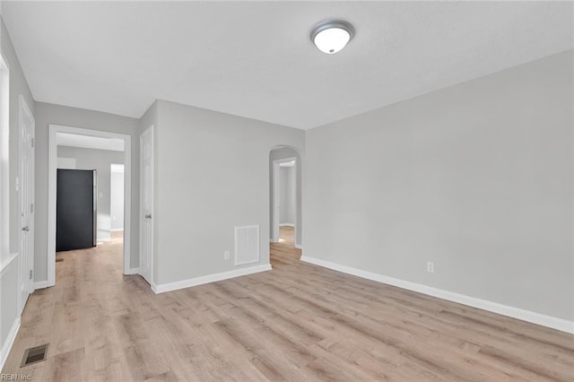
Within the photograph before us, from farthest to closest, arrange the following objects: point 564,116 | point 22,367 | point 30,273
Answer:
point 30,273 → point 564,116 → point 22,367

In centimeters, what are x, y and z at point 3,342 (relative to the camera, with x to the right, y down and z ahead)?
(-208, 111, 197)

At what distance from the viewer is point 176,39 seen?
2221 mm

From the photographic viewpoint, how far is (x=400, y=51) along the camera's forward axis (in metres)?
2.42

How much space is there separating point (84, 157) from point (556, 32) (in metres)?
9.24

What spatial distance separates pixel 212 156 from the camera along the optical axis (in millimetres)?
3982

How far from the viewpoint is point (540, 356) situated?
2.06 metres

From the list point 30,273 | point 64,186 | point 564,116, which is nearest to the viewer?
point 564,116

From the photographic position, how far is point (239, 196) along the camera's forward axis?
4281 millimetres

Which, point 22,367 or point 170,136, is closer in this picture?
point 22,367

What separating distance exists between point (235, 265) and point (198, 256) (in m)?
0.63

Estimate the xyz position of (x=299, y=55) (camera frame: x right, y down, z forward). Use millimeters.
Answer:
(111, -1247, 2473)

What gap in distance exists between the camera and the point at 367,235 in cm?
407

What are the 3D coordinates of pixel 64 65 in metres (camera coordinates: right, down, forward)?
(-2.22, -1.24, 2.68)

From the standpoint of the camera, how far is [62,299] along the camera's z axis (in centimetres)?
321

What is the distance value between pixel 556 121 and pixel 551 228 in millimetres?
1000

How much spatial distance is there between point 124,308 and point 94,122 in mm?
2762

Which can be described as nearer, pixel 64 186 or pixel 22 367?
pixel 22 367

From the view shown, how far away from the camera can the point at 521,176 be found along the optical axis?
8.86 feet

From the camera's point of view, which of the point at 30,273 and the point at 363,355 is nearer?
the point at 363,355

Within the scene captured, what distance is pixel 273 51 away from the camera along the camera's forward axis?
7.91 feet

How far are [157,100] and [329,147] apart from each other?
2.76 metres

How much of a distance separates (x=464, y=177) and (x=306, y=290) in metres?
2.33
